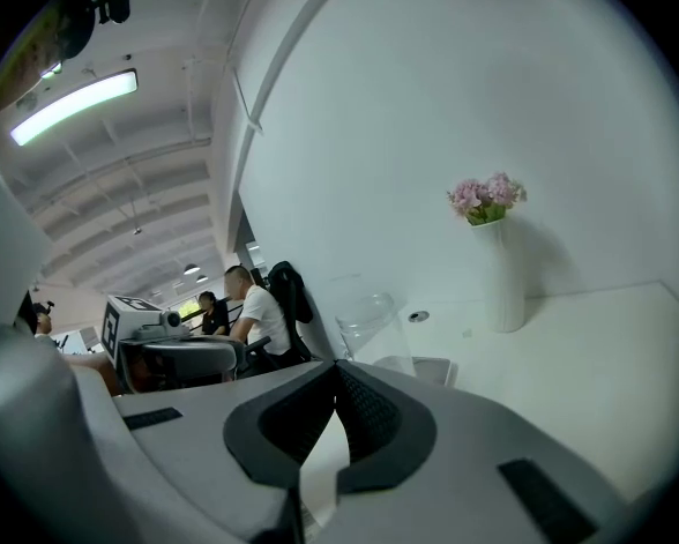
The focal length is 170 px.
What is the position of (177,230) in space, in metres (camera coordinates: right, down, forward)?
(-3.933, -0.995, 3.238)

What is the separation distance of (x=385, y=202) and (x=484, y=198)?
0.345m

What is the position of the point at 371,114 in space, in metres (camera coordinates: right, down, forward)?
(0.104, -0.504, 0.441)

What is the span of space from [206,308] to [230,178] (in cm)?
188.4

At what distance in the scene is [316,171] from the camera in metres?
0.719

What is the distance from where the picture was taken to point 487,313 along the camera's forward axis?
0.316m

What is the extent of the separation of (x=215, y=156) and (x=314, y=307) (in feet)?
7.907

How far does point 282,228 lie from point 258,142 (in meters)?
0.667

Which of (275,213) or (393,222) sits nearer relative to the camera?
(393,222)

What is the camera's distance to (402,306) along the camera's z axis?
0.662 metres

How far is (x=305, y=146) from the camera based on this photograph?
2.304 ft

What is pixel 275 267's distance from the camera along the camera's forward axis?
134.3 centimetres

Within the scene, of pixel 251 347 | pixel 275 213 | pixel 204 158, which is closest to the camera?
pixel 251 347

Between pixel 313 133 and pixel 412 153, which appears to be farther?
pixel 313 133

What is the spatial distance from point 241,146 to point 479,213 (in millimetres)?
1577

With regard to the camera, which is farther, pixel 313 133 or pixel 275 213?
pixel 275 213

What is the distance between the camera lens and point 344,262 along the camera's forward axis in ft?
2.708

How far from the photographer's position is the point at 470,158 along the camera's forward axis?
0.313 meters

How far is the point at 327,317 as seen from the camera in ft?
3.882

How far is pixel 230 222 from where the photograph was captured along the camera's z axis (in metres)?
2.414

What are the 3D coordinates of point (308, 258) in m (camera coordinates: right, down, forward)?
(-0.190, -0.086, 1.066)

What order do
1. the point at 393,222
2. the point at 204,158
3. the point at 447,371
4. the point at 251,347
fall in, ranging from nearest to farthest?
the point at 447,371 → the point at 393,222 → the point at 251,347 → the point at 204,158

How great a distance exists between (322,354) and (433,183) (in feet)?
5.235
